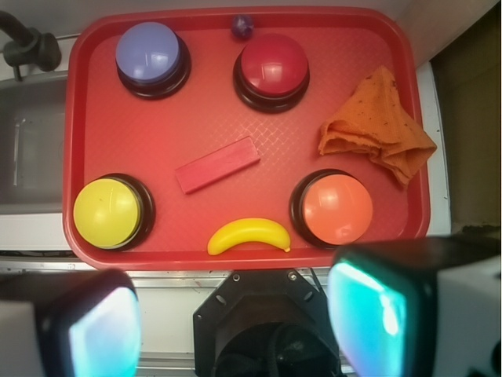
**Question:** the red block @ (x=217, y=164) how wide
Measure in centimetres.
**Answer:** 2.9

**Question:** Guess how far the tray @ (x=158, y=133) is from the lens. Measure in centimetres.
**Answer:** 29.3

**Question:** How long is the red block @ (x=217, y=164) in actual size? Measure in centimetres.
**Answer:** 9.0

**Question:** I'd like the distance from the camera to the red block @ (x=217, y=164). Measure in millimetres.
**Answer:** 281

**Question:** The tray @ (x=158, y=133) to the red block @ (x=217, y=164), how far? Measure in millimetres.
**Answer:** 79

